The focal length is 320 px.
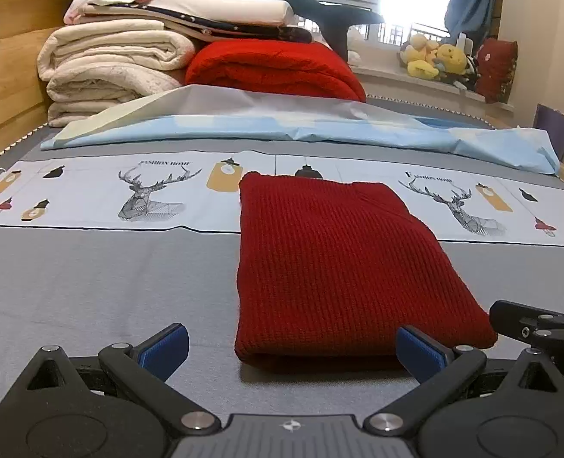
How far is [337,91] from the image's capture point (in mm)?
945

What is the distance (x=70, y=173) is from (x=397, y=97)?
1436 millimetres

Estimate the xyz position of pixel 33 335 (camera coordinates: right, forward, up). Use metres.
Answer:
(-0.307, 0.290, -0.123)

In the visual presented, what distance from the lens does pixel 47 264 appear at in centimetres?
39.5

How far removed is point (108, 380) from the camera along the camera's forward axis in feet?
0.26

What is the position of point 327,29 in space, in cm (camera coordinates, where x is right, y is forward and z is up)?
(16.1, 102.5, 75.1)

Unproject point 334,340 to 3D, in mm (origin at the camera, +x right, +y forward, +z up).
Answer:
(45, 263, -96)

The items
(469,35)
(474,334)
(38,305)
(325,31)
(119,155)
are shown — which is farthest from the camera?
(469,35)

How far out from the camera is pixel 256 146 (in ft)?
2.61

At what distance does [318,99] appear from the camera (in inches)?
37.87

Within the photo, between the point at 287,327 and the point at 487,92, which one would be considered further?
the point at 487,92

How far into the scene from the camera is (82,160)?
28.20 inches

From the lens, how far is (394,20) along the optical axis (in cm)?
192.3

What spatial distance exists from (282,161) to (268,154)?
0.05m

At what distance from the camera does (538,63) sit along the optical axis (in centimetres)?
110.2

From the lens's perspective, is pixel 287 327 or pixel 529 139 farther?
pixel 529 139

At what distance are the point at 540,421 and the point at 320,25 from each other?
4.154 feet

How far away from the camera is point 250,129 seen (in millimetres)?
857

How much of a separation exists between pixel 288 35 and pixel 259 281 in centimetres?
95.7

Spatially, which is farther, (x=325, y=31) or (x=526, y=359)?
(x=325, y=31)

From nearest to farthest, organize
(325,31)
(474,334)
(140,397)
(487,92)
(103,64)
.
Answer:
(140,397), (474,334), (103,64), (325,31), (487,92)

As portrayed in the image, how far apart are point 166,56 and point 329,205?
0.87 m

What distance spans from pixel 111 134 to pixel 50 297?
62.7 centimetres
